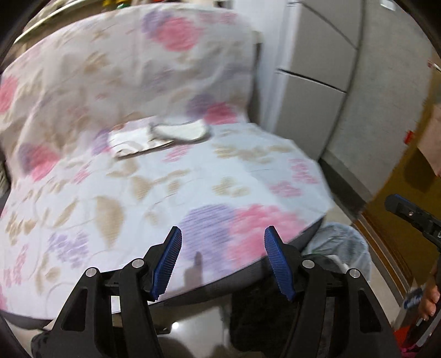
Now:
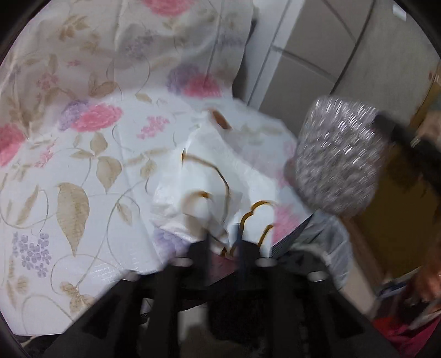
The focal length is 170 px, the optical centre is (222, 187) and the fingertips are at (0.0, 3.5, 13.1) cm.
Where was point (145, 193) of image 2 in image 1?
[173, 205]
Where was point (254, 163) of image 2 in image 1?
[266, 178]
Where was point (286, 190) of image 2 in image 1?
[294, 199]
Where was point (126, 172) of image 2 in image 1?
[156, 188]
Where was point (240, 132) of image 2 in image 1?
[254, 153]
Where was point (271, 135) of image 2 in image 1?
[282, 154]
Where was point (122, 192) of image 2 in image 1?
[153, 204]
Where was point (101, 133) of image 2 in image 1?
[132, 158]
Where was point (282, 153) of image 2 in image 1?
[293, 168]
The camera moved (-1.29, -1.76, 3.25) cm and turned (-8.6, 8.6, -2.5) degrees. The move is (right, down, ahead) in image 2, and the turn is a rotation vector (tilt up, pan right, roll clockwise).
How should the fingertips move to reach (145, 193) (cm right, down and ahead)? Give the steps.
In image 1: (173, 205)
Lens distortion: small
Corrected for the turn = (173, 205) rotated by (8.6, -8.6, 2.5) degrees = (144, 177)
Disparity in y = 177 - 193 = -16 px
Pixels from centre = 177 - 187 = -10 px
Depth = (focal length * move down - pixels from centre * move ahead) / disparity = (170 * (-1.76) - (-10) * 3.25) / (-16) = (-299.2 - (-32.5)) / (-16) = -266.7 / (-16) = 16.7 cm
Right of the camera: about -8.0 cm
Down from the camera: about 0.6 cm
From the fingertips = (right, down, depth) - fingertips = (-8.0, 0.6, 16.7) - (0.0, 3.5, 13.1) = (-8.0, -2.9, 3.6) cm
Would closing now pinch that exact spot? no
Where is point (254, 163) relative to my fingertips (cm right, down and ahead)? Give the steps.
In image 1: (266, 178)
Lens distortion: small
Corrected for the turn = (266, 178) rotated by (8.6, -8.6, 2.5) degrees = (241, 154)
Disparity in x = 241 - 254 = -13 px
Pixels from centre = 241 - 222 = 19 px
Depth = (focal length * move right - pixels from centre * move ahead) / disparity = (170 * (-1.29) - 19 * 3.25) / (-13) = (-219.3 - 61.75) / (-13) = -281.05 / (-13) = 21.6 cm
Right of the camera = (x - centre x) * depth / focal length = (254 - 222) * 21.6 / 170 = 4.1 cm
Down from the camera = (y - centre y) * depth / focal length = (163 - 187) * 21.6 / 170 = -3.0 cm
From the fingertips = (right, down, depth) - fingertips = (4.1, -3.0, 21.6) - (0.0, 3.5, 13.1) = (4.1, -6.5, 8.5) cm
Would closing now pinch that exact spot? no
